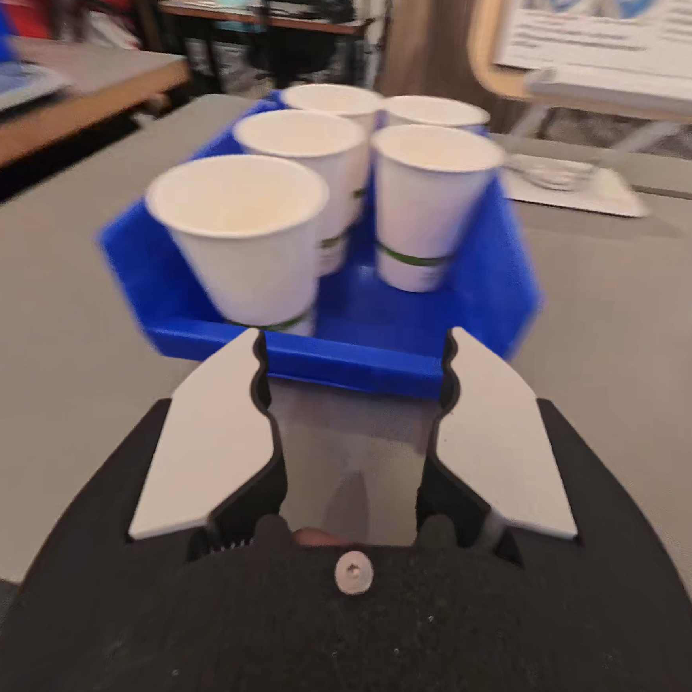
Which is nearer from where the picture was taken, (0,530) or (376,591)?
(376,591)

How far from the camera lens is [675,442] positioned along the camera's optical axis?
0.207m

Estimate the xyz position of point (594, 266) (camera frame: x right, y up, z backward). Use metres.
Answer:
(0.271, 0.086, -0.334)

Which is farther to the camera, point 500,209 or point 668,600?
point 500,209

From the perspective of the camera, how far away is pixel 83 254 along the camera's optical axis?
315mm

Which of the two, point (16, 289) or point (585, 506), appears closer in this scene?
point (585, 506)

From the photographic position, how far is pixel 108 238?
0.543ft

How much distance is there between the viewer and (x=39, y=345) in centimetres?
24.5

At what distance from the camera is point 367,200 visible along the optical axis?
1.162 ft

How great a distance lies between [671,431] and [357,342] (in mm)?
231

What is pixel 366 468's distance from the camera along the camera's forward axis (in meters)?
0.192

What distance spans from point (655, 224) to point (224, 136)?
1.705ft

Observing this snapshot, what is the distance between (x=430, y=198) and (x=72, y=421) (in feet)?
0.896

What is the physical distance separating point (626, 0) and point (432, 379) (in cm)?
42.0

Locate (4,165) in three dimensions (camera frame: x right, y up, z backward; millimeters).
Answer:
(-408, 217, -406)

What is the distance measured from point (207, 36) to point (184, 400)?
2896mm

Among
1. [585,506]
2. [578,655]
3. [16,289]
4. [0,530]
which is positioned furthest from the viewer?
[16,289]

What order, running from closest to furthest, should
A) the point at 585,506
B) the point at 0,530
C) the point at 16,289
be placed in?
the point at 585,506 → the point at 0,530 → the point at 16,289

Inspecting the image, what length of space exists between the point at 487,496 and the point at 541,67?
43.4 centimetres

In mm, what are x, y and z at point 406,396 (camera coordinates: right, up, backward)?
(44, -37, -225)

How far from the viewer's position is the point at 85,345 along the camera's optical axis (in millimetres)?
246

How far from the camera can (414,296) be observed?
0.953 feet

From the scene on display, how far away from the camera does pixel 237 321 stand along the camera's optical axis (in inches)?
8.17
